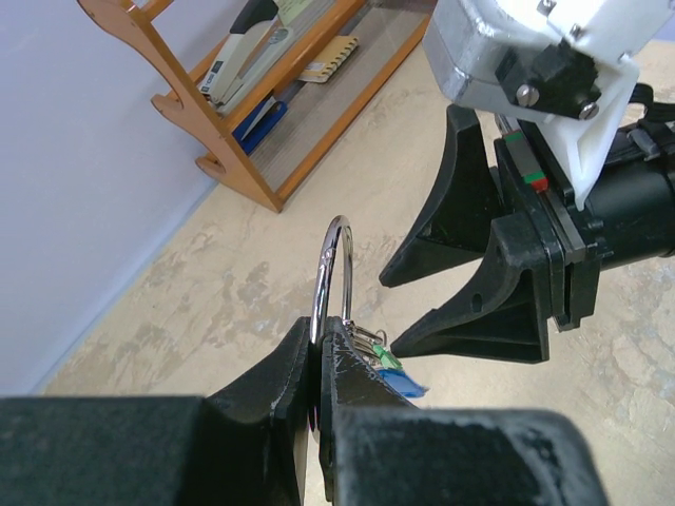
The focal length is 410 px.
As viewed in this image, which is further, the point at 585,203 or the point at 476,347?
the point at 476,347

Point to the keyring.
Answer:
(335, 265)

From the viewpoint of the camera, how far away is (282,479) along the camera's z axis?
0.191ft

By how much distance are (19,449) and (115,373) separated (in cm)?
60.8

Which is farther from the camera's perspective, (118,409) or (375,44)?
(375,44)

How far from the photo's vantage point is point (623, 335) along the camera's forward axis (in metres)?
0.372

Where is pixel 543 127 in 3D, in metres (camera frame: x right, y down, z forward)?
(0.074, -0.048, 0.150)

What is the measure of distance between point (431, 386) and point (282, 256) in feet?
0.837

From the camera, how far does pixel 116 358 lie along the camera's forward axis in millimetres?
562

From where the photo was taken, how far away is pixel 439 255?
9.50 inches

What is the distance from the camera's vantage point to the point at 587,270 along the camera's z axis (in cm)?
15.6

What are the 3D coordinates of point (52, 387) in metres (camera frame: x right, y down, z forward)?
(-0.414, 0.186, 0.578)

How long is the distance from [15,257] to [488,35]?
630mm

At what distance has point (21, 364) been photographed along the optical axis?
1.925 ft

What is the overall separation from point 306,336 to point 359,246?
15.65 inches

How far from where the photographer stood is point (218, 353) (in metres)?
0.510

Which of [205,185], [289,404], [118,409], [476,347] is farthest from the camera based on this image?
[205,185]

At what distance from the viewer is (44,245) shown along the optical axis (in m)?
0.547
